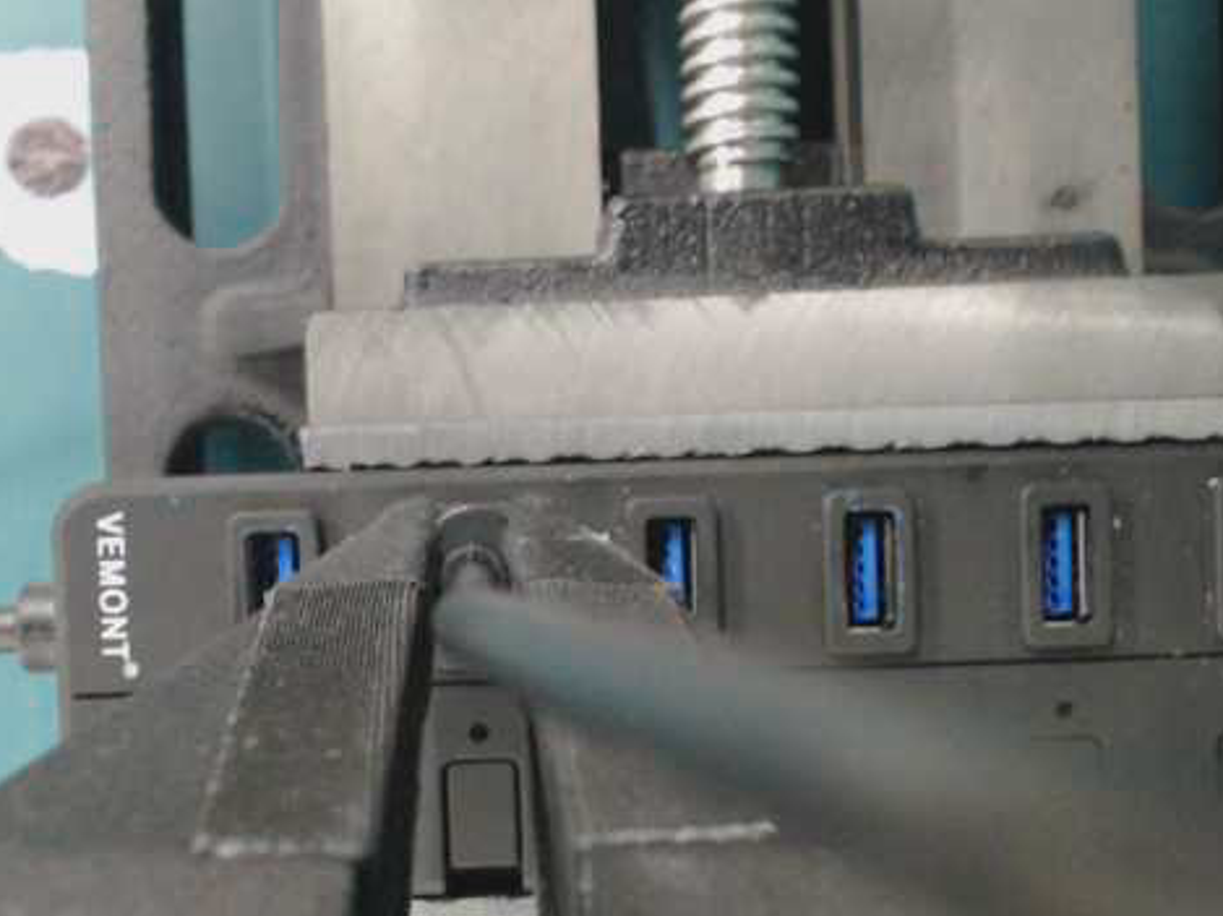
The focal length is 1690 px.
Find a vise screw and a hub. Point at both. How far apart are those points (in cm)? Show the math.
Vise screw: pixel (741, 61), depth ~ 18.8 cm
Hub: pixel (958, 713), depth ~ 18.0 cm
Offset in the image plane ~ 7.5 cm
Depth offset = 18.8 - 18.0 = 0.8 cm
Distance = sqrt(offset in the image plane**2 + depth offset**2) = sqrt(7.5**2 + 0.8**2) = 7.5 cm
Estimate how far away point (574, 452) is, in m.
0.179
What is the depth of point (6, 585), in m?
0.233
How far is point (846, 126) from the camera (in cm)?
20.8
